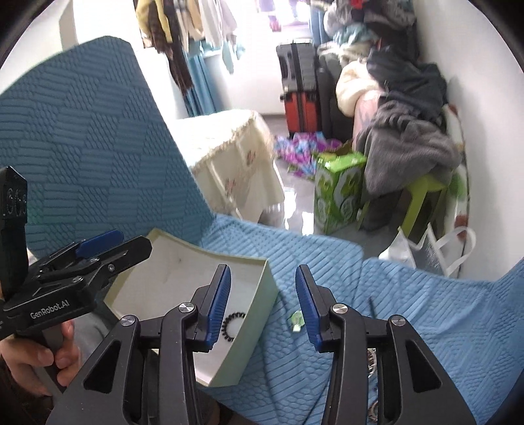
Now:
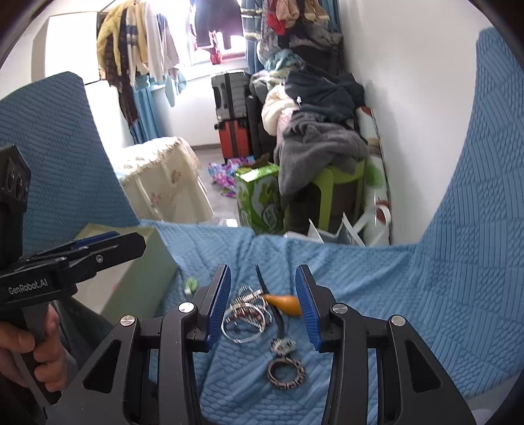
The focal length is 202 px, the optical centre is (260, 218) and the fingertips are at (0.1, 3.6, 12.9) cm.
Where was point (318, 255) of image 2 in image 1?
[423, 288]
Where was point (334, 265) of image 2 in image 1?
[434, 301]
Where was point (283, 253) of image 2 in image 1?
[395, 284]
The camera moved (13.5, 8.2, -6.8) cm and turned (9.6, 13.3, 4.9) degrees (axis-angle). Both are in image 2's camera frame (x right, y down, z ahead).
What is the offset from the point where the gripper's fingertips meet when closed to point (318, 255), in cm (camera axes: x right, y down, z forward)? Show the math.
Match in image 1: (423, 288)
Lens distortion: too large to triangulate
Depth by eye ≈ 37.1 cm
Right of the camera ≈ 11.3 cm
Down from the camera ≈ 7.2 cm
Offset = (right, down, depth) - fingertips = (11.3, 7.2, 37.1) - (0.1, 3.6, 12.9) = (11.2, 3.6, 24.2) cm
Between the fingers? no
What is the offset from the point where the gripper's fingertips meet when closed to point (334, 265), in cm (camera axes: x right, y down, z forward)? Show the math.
Match in image 1: (434, 301)
Lens distortion: too large to triangulate
Depth by eye ≈ 35.0 cm
Right of the camera ≈ 13.8 cm
Down from the camera ≈ 8.8 cm
Offset = (right, down, depth) - fingertips = (13.8, 8.8, 35.0) - (0.1, 3.6, 12.9) = (13.7, 5.2, 22.1) cm
Between the fingers? no
